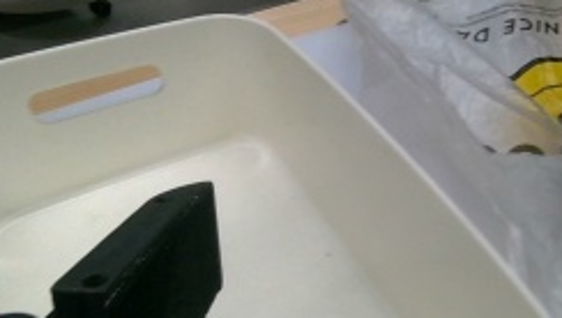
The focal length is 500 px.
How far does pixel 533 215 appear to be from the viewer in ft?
0.98

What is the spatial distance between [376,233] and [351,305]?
0.143ft

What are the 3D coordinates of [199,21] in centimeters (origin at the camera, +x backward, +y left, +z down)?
(-30.4, 4.6, -7.9)

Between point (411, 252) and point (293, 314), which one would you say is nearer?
point (411, 252)

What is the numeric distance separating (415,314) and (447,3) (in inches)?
12.37

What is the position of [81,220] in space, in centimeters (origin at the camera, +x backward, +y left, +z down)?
(-32.1, 11.7, 3.7)

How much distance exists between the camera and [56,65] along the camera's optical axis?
0.945 ft

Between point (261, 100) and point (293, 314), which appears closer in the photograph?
point (293, 314)

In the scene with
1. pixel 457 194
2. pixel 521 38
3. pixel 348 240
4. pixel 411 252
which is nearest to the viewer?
pixel 411 252

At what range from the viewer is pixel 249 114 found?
13.52 inches

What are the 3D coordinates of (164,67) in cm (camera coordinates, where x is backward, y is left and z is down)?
(-31.2, 6.7, -5.3)

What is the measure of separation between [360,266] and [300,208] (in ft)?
0.19

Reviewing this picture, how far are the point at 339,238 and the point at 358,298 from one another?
0.129 feet

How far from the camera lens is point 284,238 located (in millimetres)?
299

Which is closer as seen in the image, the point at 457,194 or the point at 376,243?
the point at 376,243

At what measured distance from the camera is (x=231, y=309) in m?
0.27

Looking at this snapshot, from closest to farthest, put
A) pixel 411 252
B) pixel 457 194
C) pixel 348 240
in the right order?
pixel 411 252
pixel 348 240
pixel 457 194

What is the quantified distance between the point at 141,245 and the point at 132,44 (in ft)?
0.79

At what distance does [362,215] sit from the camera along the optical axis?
259 mm

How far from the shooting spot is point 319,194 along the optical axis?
0.30 meters

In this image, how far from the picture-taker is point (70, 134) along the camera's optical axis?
1.030 ft

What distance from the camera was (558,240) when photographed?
0.931 feet

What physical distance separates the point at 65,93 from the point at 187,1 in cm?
165.2
